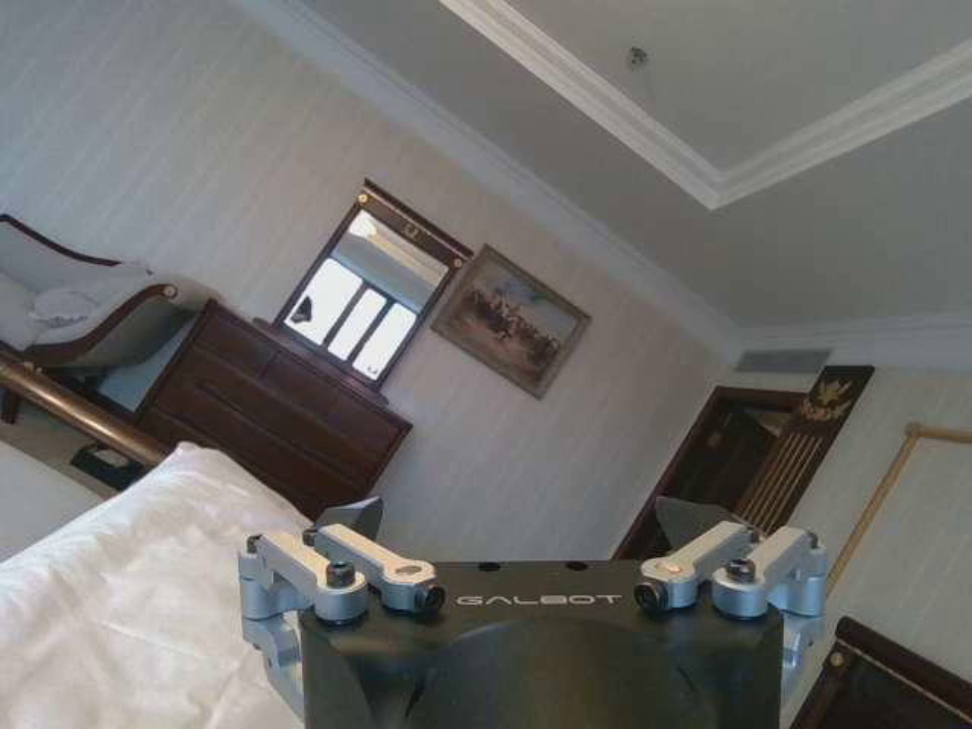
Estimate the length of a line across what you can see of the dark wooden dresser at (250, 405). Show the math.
True span ≈ 111.7 cm
Endpoints: (173, 359), (375, 480)
Apparent span = √((375 − 173)² + (480 − 359)²) = 235 px
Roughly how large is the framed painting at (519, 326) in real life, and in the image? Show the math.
True span ≈ 77.7 cm
Endpoints: (458, 287), (567, 357)
Apparent span = √((567 − 458)² + (357 − 287)²) = 130 px
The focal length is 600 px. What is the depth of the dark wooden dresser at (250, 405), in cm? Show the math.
Distance = focal length × true span / apparent span = 600 × 111.7 / 235 = 285.2 cm
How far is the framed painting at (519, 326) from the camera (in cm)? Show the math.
Distance = focal length × true span / apparent span = 600 × 77.7 / 130 = 358.6 cm
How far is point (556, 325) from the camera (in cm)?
362.6
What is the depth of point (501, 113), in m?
3.064
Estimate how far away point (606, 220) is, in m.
3.515
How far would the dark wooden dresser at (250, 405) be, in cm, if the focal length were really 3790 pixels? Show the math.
Distance = focal length × true span / apparent span = 3790 × 111.7 / 235 = 1801.5 cm
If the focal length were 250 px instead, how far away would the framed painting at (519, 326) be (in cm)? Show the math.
Distance = focal length × true span / apparent span = 250 × 77.7 / 130 = 149.4 cm
